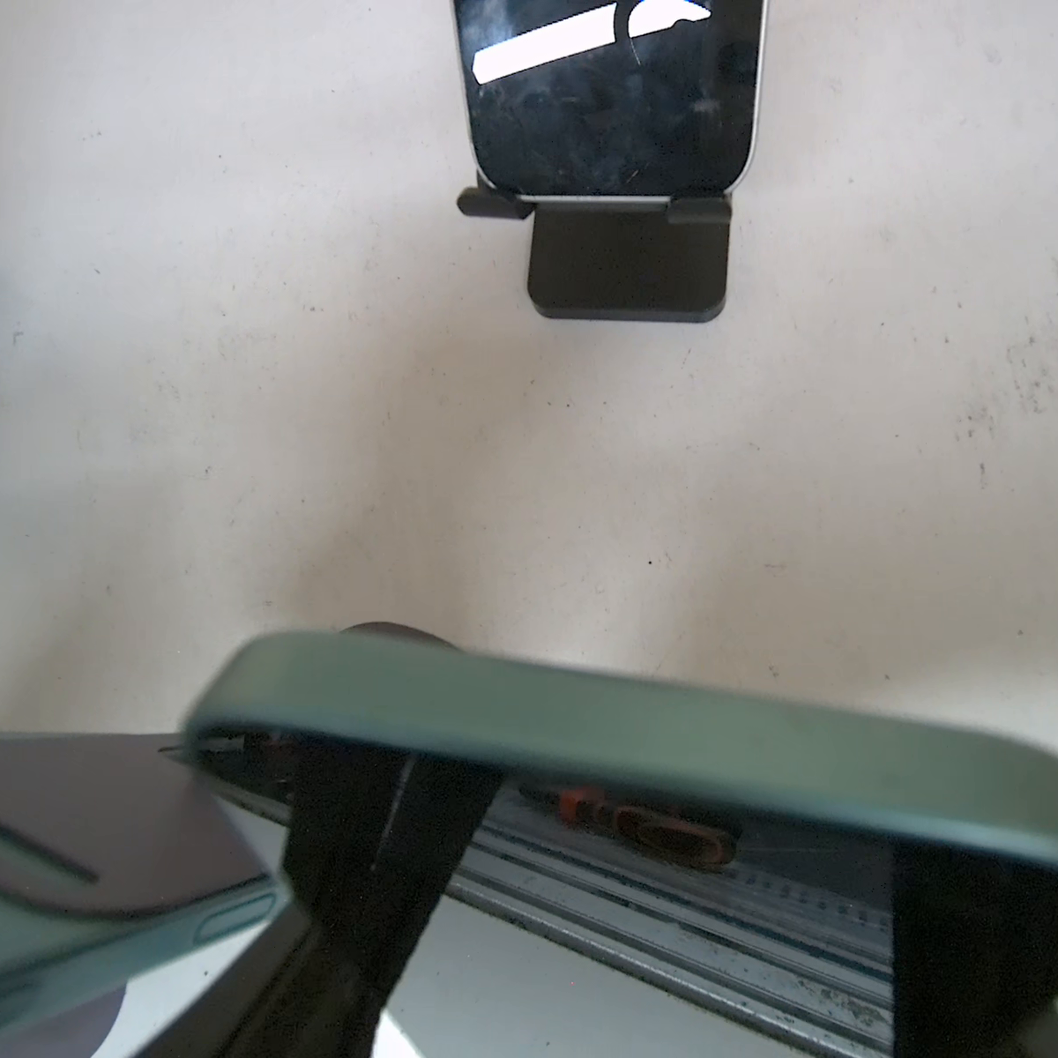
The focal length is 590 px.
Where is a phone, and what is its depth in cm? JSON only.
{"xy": [613, 93], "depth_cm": 14.6}
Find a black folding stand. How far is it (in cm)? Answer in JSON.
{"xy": [624, 258], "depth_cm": 21.6}
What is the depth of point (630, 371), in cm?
21.6
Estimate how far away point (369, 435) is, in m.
0.224
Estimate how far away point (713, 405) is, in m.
0.211
